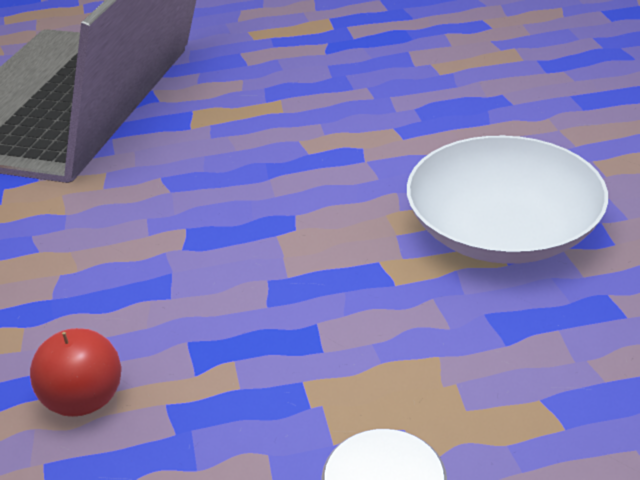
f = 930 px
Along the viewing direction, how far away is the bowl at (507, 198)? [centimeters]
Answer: The bowl at (507, 198) sits about 88.4 cm away.
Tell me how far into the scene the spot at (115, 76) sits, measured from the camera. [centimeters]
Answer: Around 95.0 cm.
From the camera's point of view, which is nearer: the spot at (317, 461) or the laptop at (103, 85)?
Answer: The spot at (317, 461).
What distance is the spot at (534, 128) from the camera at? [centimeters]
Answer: About 98.5 cm.
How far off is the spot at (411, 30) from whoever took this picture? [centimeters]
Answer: Somewhere near 118.1 cm.
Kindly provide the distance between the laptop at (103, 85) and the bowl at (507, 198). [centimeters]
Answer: Somewhere around 41.2 cm.
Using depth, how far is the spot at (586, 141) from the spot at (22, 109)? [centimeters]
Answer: Straight line: 62.1 cm.
